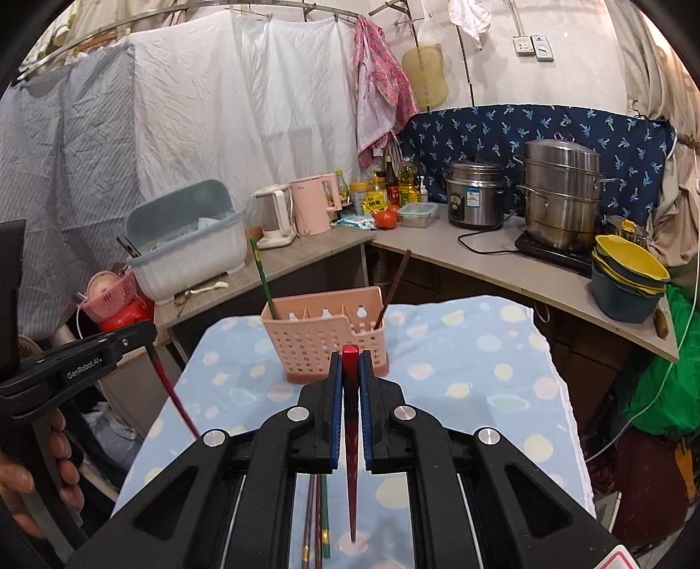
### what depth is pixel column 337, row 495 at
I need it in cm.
I'd estimate 28.4 centimetres.

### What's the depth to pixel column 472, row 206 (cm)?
It's 93.0 centimetres away.

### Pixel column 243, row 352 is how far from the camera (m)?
Close to 0.558 metres.

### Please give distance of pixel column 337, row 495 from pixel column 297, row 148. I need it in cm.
It comes to 126.0 centimetres.

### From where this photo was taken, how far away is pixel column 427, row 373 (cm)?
Maybe 44.2 centimetres.

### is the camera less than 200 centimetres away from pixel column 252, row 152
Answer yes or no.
yes

